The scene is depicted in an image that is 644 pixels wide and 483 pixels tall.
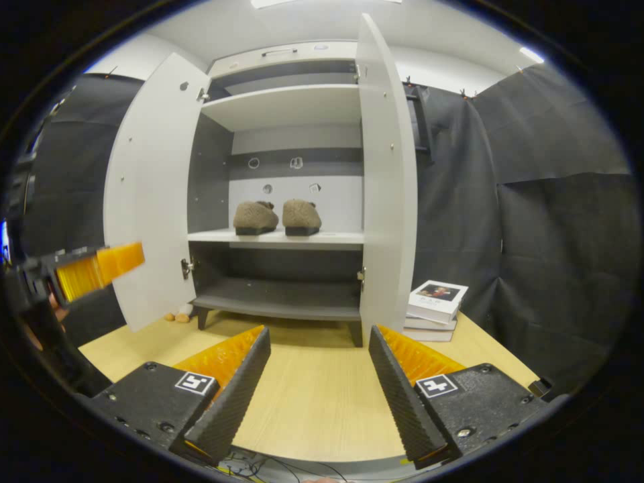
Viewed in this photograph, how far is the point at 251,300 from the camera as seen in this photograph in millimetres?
516

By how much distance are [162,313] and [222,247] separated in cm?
36.7

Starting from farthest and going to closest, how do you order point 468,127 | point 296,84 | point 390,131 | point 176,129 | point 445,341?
point 468,127 > point 296,84 > point 445,341 > point 176,129 > point 390,131

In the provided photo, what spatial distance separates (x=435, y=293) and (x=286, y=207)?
0.59 metres

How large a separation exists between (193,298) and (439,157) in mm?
1213

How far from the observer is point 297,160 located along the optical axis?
71.6 cm

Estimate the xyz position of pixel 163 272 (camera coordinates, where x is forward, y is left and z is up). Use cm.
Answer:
(39.1, 36.7, -7.9)

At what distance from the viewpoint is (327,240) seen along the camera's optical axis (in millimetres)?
458

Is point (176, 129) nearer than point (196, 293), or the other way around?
point (176, 129)

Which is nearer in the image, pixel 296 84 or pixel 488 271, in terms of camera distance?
pixel 296 84

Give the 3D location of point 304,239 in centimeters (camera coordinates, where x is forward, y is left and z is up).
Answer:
(46.1, 3.7, 0.6)

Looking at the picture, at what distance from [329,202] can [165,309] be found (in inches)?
24.43

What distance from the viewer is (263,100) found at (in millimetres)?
472

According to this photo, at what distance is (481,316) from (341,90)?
141.3 centimetres

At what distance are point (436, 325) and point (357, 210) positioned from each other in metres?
0.49

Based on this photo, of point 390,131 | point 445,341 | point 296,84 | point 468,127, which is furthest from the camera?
point 468,127

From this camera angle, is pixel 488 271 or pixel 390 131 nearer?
pixel 390 131

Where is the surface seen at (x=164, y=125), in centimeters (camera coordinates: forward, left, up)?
(33.0, 37.2, 31.7)

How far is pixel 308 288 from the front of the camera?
0.63m

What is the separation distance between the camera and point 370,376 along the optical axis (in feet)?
1.18

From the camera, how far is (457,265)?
0.96m

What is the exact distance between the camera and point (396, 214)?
9.22 inches

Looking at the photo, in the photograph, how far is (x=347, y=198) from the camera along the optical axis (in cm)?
72.0
